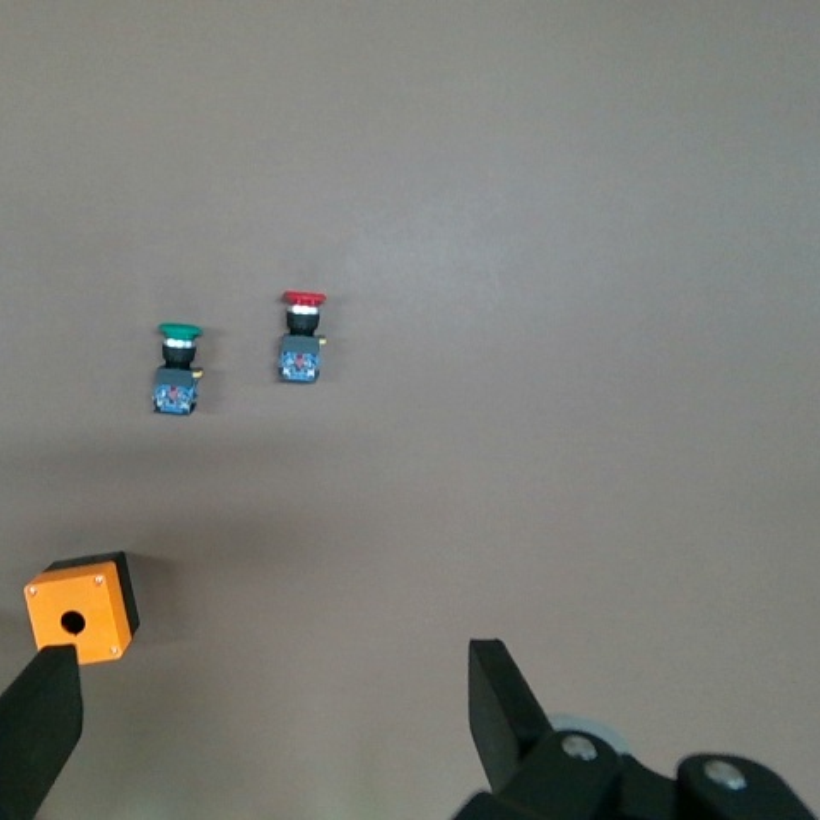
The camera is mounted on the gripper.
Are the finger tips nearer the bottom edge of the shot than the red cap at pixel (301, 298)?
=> Yes.
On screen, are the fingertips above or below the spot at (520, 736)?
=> Above.
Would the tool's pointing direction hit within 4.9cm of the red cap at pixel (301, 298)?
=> No.
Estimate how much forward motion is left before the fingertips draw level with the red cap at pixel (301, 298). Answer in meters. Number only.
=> 0.429
